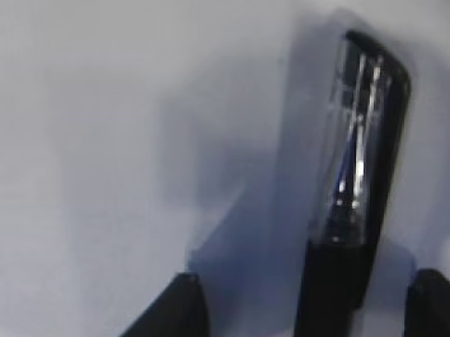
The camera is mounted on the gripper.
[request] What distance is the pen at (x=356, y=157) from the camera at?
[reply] 4.3 inches
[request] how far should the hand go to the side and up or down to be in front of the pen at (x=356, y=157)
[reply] 0.4 inches to the right / 1.1 inches up
